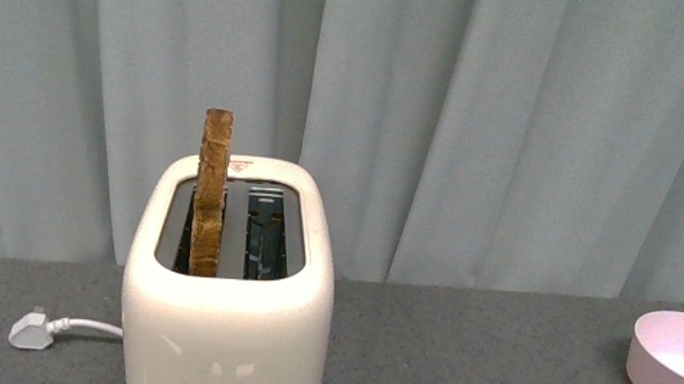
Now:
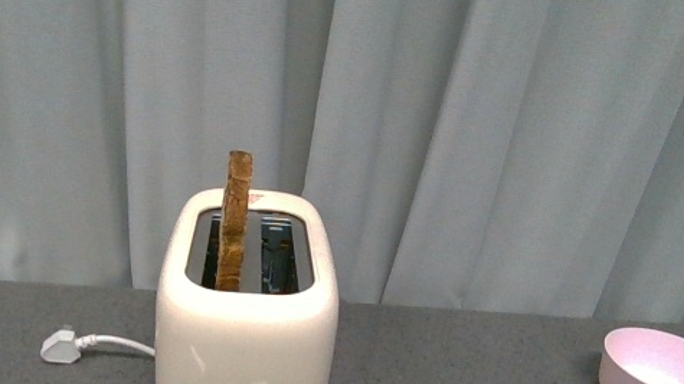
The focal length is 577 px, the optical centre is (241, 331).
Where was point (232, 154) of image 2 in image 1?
[209, 113]
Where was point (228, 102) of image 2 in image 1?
[215, 56]
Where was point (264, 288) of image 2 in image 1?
[249, 270]
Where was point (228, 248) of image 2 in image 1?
[202, 225]
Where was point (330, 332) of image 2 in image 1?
[324, 321]
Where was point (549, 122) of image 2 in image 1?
[580, 79]
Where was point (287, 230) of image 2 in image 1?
[278, 202]
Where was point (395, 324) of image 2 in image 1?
[401, 305]
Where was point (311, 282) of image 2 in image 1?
[302, 265]
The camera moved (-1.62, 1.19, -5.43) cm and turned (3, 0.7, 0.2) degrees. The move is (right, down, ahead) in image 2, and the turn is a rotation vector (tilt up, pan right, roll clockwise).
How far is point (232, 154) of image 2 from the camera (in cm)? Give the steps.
Match in image 1: (209, 113)
Lens distortion: small
With the camera's turn undone = (209, 113) rotated by (-3, -0.7, -0.2) degrees = (202, 147)
Parallax in x = 202 - 232 = -30 px
Pixels from centre = 202 - 241 = -39 px
Depth = (focal length * move right - pixels from centre * move ahead) / parallax = (577 * (-1.62) - (-39) * (-5.43)) / (-30) = (-934.74 - 211.77) / (-30) = -1146.51 / (-30) = 38.2 cm
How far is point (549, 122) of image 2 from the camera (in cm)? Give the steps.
Match in image 1: (580, 79)
Lens distortion: small
With the camera's turn undone = (580, 79) rotated by (-3, -0.7, -0.2) degrees = (563, 115)
Parallax in x = 563 - 549 = 14 px
Pixels from centre = 563 - 241 = 322 px
Depth = (focal length * move right - pixels from centre * move ahead) / parallax = (577 * (-1.62) - 322 * (-5.43)) / 14 = (-934.74 - (-1748.46)) / 14 = 813.72 / 14 = 58.1 cm
